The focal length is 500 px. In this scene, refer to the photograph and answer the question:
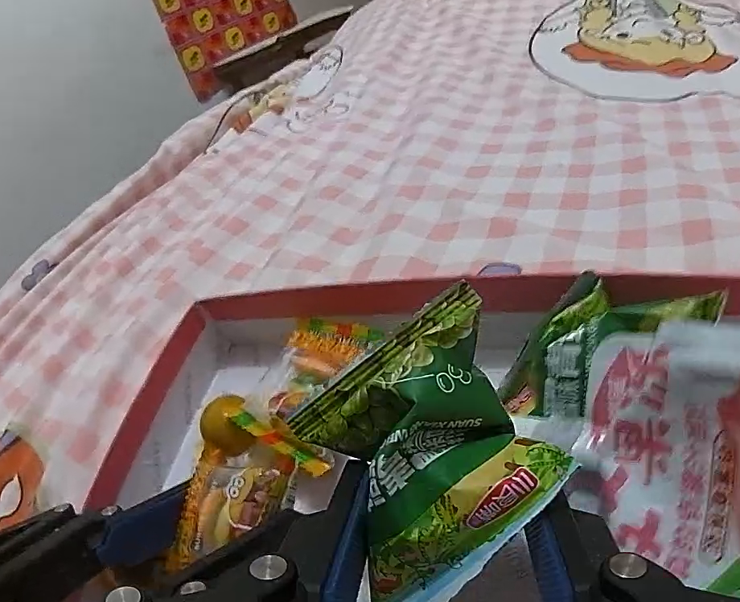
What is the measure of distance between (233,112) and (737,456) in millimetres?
783

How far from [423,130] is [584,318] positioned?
0.297 metres

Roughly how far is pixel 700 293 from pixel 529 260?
10.4 centimetres

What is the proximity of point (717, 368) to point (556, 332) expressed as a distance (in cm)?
5.9

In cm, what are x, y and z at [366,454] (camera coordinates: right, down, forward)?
(-0.1, 3.5, 10.9)

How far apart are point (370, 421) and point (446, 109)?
1.214ft

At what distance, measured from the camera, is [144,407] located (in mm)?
202

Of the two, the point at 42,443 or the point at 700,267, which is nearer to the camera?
the point at 700,267

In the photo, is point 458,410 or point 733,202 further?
point 733,202

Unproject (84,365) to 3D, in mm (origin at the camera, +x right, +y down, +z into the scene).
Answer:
(-207, 40, 310)

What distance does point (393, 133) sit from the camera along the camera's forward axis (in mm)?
410

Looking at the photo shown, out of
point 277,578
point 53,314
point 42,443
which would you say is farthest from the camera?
point 53,314

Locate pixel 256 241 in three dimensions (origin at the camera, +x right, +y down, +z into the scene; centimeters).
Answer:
(-8.1, -4.2, 34.4)

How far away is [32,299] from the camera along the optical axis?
0.442 meters

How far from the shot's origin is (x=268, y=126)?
591 millimetres

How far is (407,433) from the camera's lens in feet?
0.331

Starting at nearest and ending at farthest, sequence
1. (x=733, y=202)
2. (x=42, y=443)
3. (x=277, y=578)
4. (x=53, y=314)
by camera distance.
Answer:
(x=277, y=578)
(x=733, y=202)
(x=42, y=443)
(x=53, y=314)

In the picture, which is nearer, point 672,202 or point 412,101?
point 672,202

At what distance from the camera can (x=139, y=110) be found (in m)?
1.689

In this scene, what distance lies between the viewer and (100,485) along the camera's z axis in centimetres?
17.7

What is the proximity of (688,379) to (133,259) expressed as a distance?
0.431 metres

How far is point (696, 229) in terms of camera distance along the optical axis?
203mm

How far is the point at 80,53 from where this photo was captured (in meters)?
1.414
